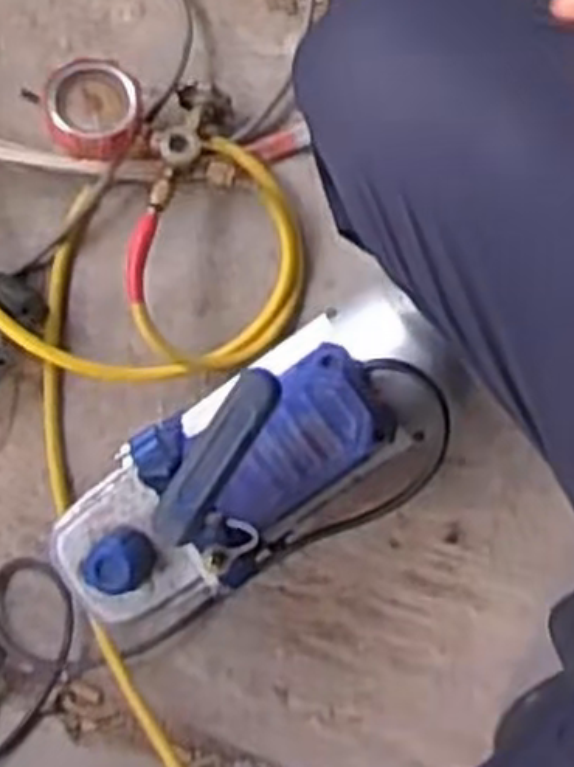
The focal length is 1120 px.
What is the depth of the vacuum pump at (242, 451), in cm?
78.5
